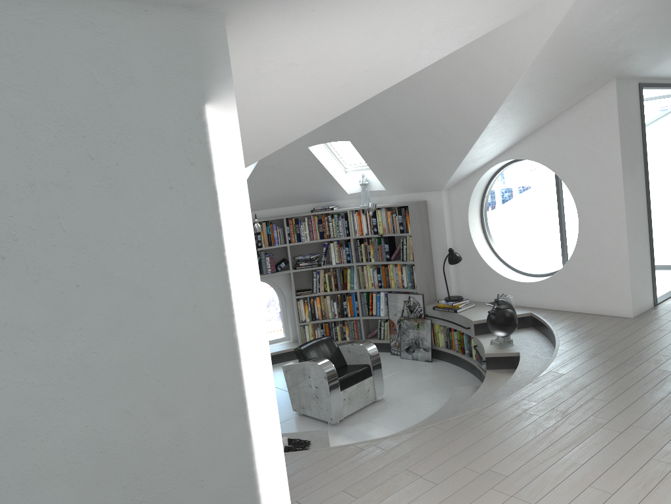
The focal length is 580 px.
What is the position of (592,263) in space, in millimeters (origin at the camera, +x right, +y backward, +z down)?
(2776, -6269, 312)

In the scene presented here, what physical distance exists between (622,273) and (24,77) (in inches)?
227

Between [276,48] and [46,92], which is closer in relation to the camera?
[46,92]

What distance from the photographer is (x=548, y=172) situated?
35.8m

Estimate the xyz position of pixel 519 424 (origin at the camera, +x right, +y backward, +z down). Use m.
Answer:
(1.26, -3.97, 1.30)

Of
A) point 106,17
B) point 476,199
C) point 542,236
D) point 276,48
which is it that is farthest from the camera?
point 542,236

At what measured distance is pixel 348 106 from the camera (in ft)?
13.3

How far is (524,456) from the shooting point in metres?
3.54

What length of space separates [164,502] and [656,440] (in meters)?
2.89

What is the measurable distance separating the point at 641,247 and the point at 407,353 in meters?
3.13

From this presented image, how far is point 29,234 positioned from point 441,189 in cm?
598

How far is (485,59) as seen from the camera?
470cm

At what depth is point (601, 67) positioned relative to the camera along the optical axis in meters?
5.34

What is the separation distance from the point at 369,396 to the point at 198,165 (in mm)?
4414

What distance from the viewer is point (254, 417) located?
8.86 ft

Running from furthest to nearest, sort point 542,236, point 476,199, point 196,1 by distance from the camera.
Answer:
1. point 542,236
2. point 476,199
3. point 196,1

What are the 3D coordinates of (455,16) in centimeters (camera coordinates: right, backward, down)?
(70, -342, -129)

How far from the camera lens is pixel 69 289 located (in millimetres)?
2185

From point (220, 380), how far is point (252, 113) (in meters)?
1.73

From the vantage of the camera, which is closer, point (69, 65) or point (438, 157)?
point (69, 65)

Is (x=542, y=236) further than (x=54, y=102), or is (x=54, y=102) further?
(x=542, y=236)

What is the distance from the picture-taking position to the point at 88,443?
2228 mm

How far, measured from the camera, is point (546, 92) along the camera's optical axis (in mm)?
5406
